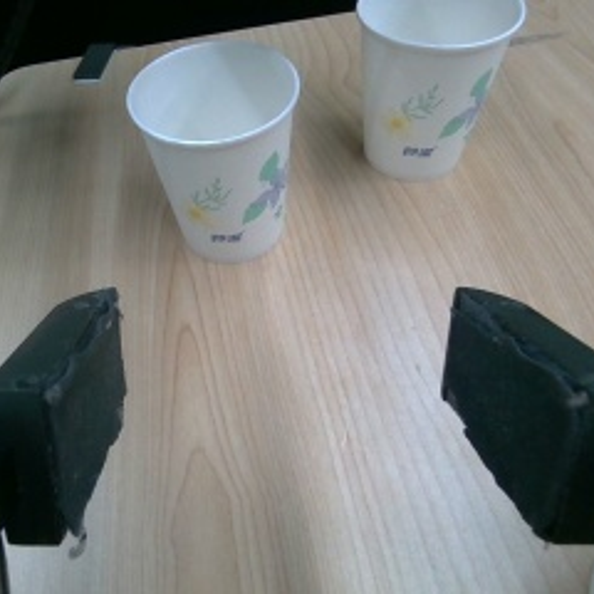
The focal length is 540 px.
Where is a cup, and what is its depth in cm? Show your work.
Pixel: (211, 97)
Endpoints: (192, 45), (276, 238)
Size in the image = sqrt((276 - 192)^2 + (238 - 45)^2) = 210 px
Real size: about 9.3 cm
Depth = focal length * real size / size in the image = 540 * 9.3 / 210 = 23.9 cm
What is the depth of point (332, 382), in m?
0.22
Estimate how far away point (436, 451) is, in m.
0.20
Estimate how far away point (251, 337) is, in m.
0.24
